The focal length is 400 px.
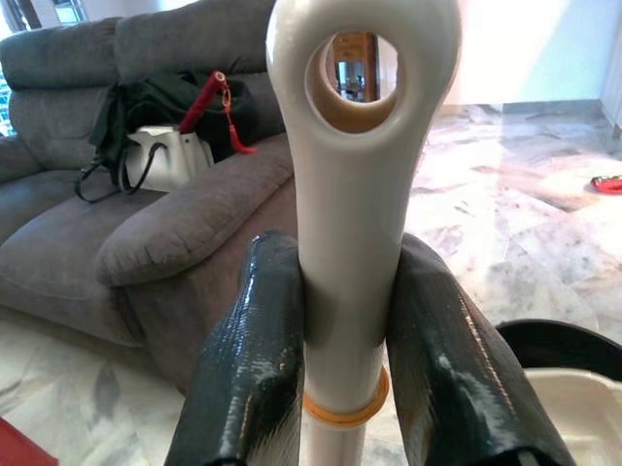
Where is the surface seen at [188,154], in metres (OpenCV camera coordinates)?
(-0.328, -0.200, 1.047)

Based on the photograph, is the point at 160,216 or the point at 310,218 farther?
the point at 160,216

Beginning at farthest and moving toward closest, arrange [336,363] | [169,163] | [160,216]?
[169,163], [160,216], [336,363]

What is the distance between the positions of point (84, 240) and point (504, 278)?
1.209m

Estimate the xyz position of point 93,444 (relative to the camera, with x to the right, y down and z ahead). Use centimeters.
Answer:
(-52.8, 51.5, 96.1)

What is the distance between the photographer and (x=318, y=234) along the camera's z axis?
0.238 ft

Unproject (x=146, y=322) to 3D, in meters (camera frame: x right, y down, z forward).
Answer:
(-0.364, 0.200, 0.869)

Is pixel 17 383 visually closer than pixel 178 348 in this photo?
No

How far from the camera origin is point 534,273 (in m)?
1.271

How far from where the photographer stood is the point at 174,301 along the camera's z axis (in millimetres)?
805

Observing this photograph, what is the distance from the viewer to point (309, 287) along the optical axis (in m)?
0.080

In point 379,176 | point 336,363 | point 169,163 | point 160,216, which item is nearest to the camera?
point 379,176

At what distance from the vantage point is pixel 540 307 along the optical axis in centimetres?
114.0

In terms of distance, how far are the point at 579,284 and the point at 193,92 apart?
1242 millimetres

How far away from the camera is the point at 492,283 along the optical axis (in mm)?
1259

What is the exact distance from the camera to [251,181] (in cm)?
89.8

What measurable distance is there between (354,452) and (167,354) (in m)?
0.878

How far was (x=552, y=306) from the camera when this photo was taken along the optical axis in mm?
1137

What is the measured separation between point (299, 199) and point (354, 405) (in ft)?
0.201

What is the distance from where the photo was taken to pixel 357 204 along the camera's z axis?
0.066 m

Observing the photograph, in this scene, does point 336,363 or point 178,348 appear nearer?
point 336,363

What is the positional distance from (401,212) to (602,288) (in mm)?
1386
